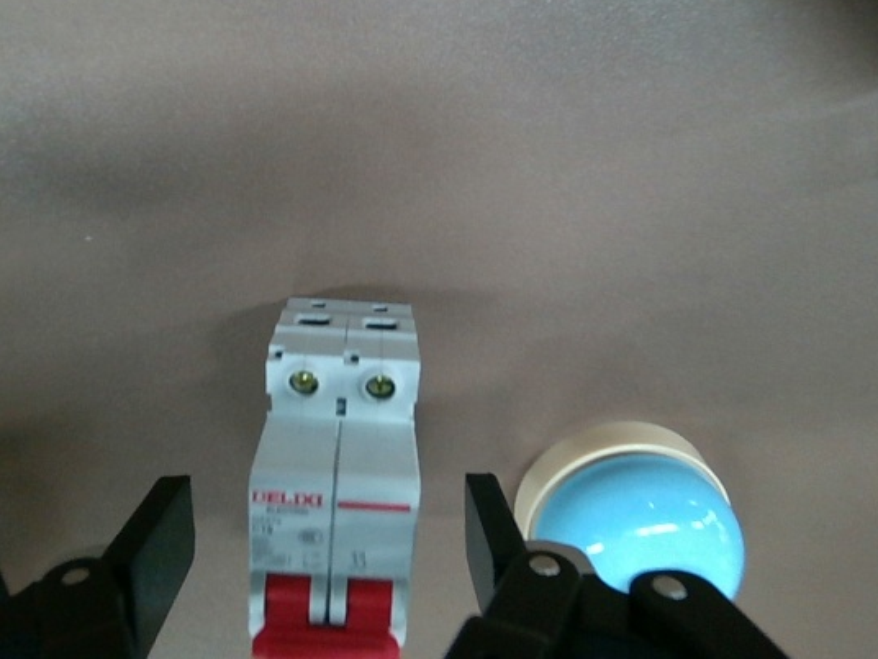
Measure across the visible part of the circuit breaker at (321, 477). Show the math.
Physical size: about 3.5 cm
Opposite edges: (251, 477), (418, 477)
Apparent size = 418 - 251 = 167 px
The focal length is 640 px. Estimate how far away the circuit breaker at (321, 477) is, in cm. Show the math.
Depth = focal length * physical size / apparent size = 640 * 3.5 / 167 = 13.4 cm
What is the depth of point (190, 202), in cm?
17.7
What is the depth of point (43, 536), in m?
0.214
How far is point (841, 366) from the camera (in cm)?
18.9
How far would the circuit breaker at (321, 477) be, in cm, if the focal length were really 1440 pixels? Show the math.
Depth = focal length * physical size / apparent size = 1440 * 3.5 / 167 = 30.2 cm
